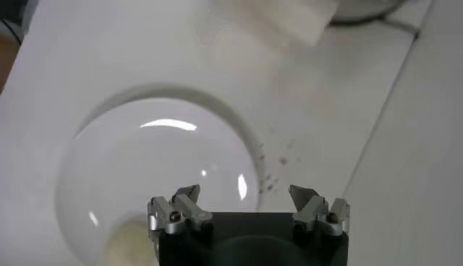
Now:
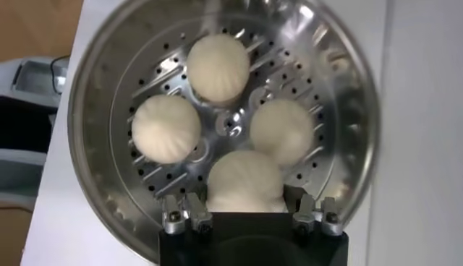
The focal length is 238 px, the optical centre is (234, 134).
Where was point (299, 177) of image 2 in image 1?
out of view
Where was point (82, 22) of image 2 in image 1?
out of view
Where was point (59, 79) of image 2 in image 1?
out of view
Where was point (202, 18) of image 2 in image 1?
out of view
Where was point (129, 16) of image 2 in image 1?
out of view
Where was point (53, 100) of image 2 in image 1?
out of view
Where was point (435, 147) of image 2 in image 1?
out of view
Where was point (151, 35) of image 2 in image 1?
out of view
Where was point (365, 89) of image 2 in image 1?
out of view
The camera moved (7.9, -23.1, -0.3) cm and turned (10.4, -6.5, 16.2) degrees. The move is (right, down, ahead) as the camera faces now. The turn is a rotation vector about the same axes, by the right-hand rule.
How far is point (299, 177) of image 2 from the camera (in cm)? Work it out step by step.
In image 1: out of view, so can't triangulate
Depth ≈ 29.8 cm
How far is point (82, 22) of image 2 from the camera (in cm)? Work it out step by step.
In image 1: out of view, so can't triangulate
Depth ≈ 43.8 cm
